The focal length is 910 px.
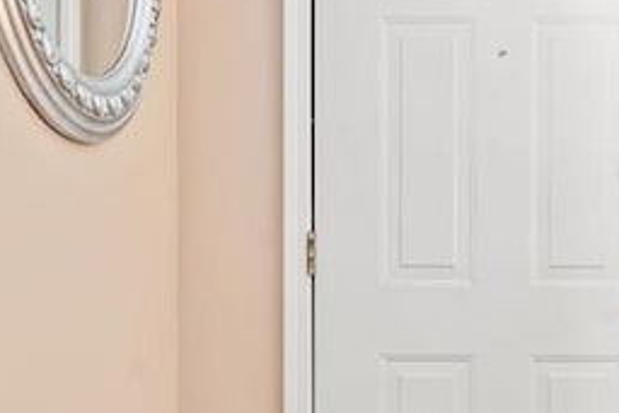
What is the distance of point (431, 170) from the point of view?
215 cm

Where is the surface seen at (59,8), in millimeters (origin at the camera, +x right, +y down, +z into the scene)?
(-413, -335, 1706)

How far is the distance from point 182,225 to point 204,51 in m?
0.42

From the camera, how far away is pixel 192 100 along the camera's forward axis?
7.53 feet

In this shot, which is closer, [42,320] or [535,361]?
[42,320]

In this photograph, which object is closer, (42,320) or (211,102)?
(42,320)

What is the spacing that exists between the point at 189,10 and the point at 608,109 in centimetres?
102

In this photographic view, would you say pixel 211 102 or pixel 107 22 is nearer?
pixel 107 22

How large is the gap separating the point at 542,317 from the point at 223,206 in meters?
0.80

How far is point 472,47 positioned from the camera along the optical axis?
2.14 metres

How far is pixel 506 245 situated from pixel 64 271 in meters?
0.96

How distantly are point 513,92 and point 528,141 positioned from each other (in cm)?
12

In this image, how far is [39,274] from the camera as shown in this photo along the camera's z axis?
1639 millimetres

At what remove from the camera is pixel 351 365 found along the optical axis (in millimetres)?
2175

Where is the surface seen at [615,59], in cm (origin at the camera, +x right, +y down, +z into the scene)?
(71, -35, 206)

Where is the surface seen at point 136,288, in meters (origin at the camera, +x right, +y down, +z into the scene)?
(-0.36, 0.18, 2.05)

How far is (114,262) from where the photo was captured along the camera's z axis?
1943 millimetres

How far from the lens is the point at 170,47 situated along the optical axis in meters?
2.26

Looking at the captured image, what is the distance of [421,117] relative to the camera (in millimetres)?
2164

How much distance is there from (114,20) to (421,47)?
26.6 inches

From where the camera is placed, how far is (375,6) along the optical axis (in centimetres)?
220
